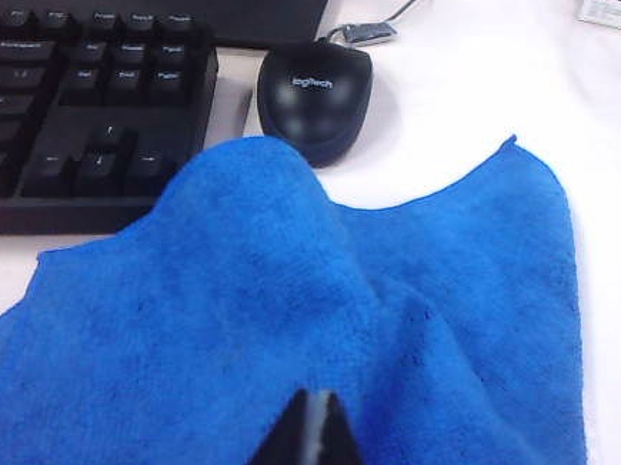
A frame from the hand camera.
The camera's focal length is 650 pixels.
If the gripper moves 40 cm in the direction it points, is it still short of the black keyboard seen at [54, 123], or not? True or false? False
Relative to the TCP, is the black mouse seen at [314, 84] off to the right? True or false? False
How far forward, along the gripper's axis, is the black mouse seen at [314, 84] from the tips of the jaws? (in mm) 239 mm
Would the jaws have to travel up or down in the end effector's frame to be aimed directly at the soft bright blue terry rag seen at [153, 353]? Down
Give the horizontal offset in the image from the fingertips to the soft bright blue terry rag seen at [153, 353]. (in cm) Left by 6.1 cm
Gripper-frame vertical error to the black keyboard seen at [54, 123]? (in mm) Down by 56 mm
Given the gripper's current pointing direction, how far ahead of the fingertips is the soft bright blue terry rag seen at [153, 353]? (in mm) 78 mm
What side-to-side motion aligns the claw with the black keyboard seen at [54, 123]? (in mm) Left by 139 mm
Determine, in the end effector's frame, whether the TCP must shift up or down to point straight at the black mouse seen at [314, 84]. Down
